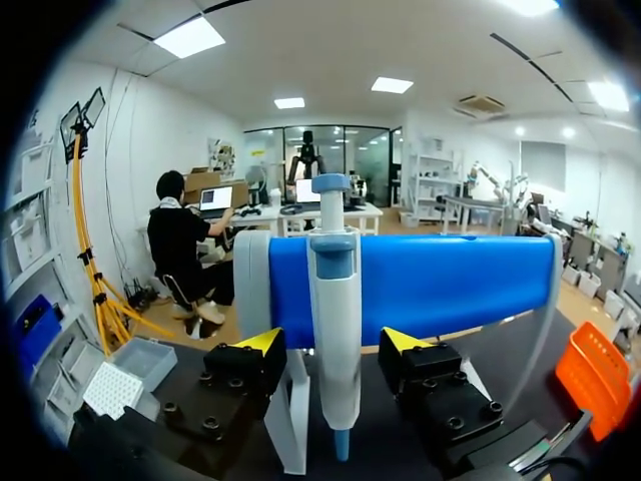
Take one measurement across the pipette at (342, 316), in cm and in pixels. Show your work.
Real span: about 2.2 cm
Edge pixels: (313, 317), (361, 316)
Span in pixels = sqrt((361 - 313)^2 + (317 - 316)^2) = 48 px
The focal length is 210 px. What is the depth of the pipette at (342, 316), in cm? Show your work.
Distance = focal length * real span / span in pixels = 210 * 2.2 / 48 = 9.6 cm
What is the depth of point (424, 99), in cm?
304.0
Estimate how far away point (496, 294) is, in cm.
12.5
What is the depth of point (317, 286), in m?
0.09
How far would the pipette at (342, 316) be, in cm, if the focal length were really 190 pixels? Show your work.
Distance = focal length * real span / span in pixels = 190 * 2.2 / 48 = 8.7 cm
